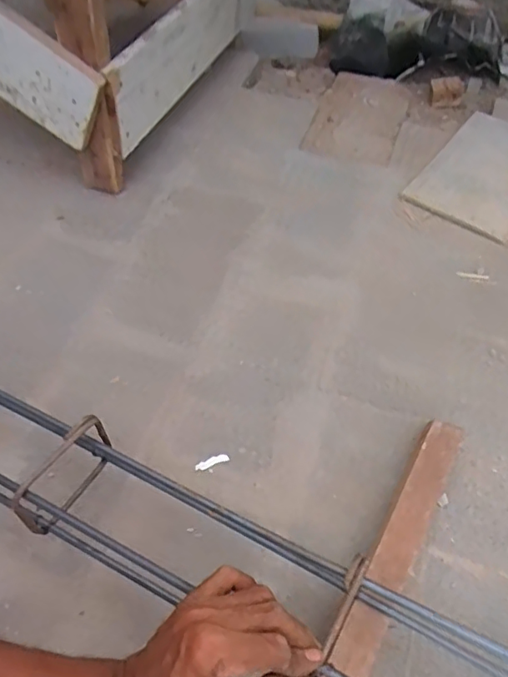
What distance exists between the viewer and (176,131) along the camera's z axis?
91.6 cm

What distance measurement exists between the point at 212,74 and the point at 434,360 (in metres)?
0.691

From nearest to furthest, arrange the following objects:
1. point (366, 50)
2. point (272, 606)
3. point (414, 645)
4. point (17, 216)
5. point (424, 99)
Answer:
point (272, 606) < point (414, 645) < point (17, 216) < point (424, 99) < point (366, 50)

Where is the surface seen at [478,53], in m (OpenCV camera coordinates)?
(0.529, -0.668, 1.367)

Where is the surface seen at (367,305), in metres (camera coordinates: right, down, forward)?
(0.148, -0.042, 0.738)

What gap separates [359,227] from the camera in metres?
0.829

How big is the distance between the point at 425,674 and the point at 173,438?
13.21 inches

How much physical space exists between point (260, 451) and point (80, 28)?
0.549 metres

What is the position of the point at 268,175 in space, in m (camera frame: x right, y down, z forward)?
(0.023, -0.254, 0.910)

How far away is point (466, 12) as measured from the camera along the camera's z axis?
1.402m

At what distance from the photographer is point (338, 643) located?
1.460ft

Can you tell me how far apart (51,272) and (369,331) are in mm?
425

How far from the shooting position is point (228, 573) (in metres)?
0.397

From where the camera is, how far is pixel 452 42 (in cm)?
136.4

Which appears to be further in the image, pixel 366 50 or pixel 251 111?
pixel 366 50

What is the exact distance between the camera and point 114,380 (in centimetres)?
66.0

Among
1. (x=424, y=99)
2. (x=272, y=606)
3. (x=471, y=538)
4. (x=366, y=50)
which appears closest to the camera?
(x=272, y=606)

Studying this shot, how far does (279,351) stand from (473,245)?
1.116 feet

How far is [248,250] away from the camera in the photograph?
80.2cm

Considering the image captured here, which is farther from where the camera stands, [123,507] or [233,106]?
[233,106]

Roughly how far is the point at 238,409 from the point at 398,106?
70.6 centimetres

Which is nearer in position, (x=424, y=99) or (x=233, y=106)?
(x=233, y=106)

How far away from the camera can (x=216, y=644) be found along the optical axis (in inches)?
12.99
